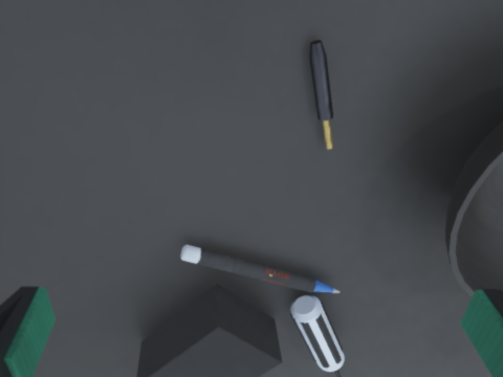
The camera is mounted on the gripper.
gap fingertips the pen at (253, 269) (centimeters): 16.1
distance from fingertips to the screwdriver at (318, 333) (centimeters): 19.7
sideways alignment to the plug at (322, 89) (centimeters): 3.9 to the right
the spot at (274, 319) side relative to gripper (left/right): right
